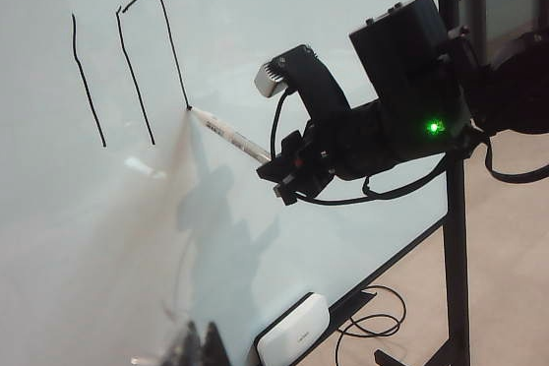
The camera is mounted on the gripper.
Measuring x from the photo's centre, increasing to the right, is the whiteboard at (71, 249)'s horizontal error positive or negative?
negative

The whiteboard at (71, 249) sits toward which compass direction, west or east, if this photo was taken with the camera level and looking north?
west

